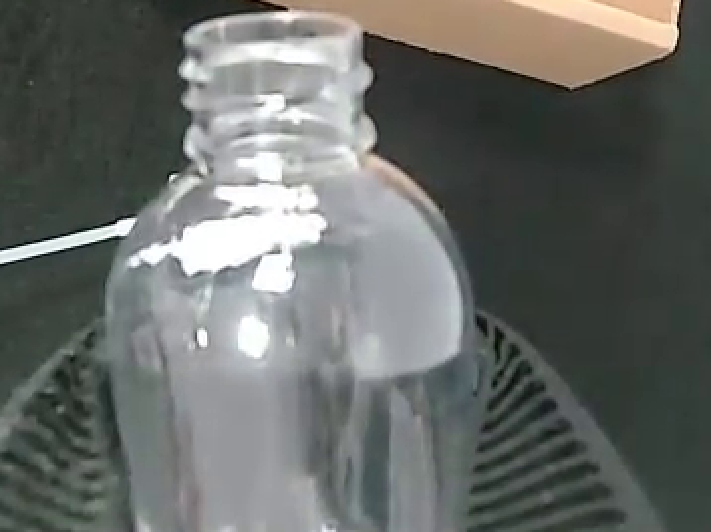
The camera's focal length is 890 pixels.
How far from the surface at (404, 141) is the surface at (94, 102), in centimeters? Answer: Roughly 9.1 centimeters in a straight line.
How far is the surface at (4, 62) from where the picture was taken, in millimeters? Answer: 239 millimeters from the camera.
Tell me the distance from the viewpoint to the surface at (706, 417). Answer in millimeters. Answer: Approximately 301 millimeters.
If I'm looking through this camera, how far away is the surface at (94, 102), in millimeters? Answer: The surface at (94, 102) sits about 245 millimeters away.
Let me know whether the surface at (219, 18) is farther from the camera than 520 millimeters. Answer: No
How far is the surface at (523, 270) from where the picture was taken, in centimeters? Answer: About 28.4 centimeters.
